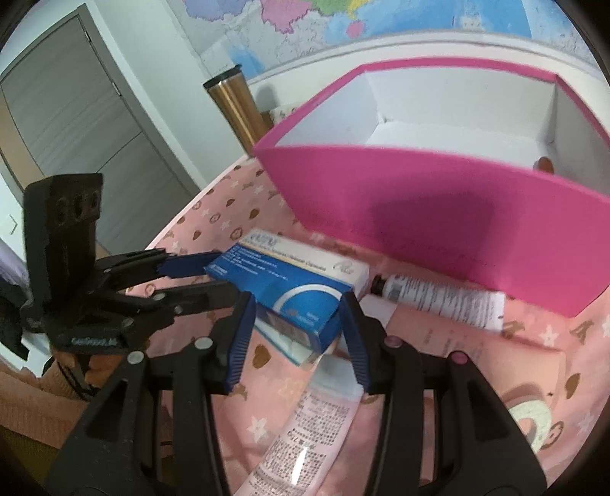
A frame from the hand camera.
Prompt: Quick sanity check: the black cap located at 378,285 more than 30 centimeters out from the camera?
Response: nope

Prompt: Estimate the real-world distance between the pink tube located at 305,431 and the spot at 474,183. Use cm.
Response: 15.5 centimeters

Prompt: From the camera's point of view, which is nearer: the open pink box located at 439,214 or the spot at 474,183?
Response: the spot at 474,183

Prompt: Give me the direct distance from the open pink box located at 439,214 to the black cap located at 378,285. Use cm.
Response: 6.7 centimeters

